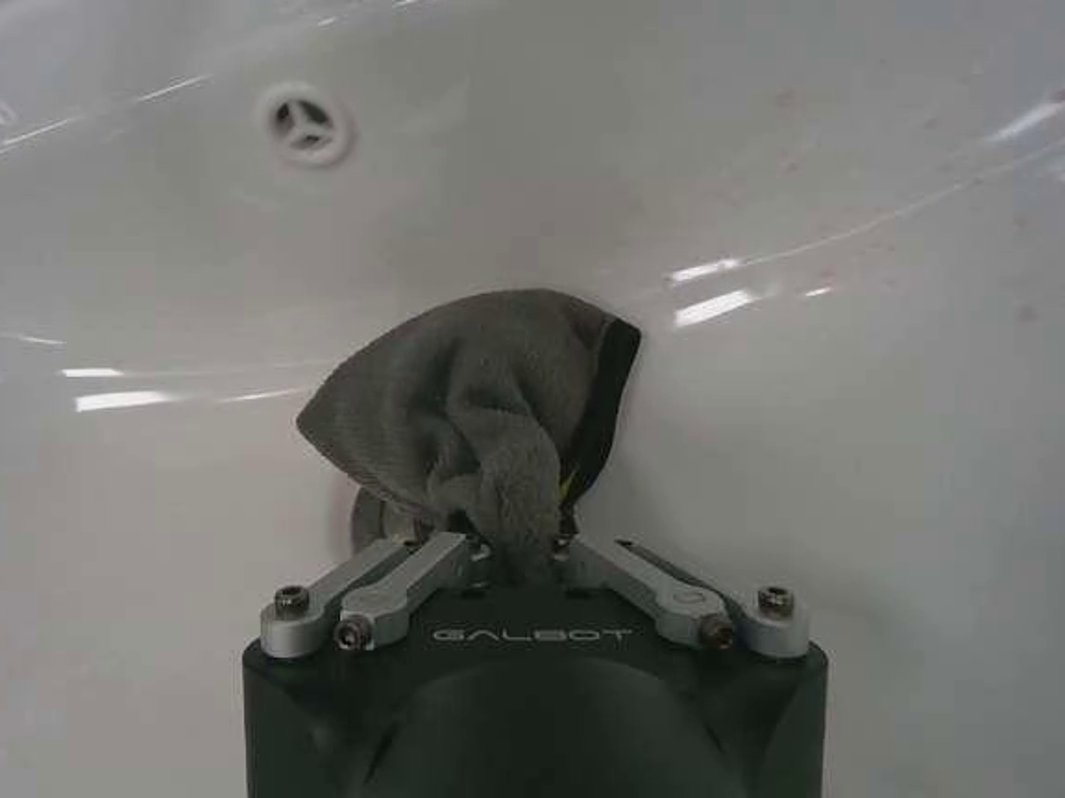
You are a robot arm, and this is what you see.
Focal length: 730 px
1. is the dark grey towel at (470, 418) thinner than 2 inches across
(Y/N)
N
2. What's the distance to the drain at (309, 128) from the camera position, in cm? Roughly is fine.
Somewhere near 22 centimetres.
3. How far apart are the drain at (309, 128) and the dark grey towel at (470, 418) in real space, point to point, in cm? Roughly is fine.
Straight line: 10 centimetres.
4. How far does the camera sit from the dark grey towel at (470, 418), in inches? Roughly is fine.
It's about 8 inches away.
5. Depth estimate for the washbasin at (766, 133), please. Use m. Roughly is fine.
Estimated at 0.20 metres.
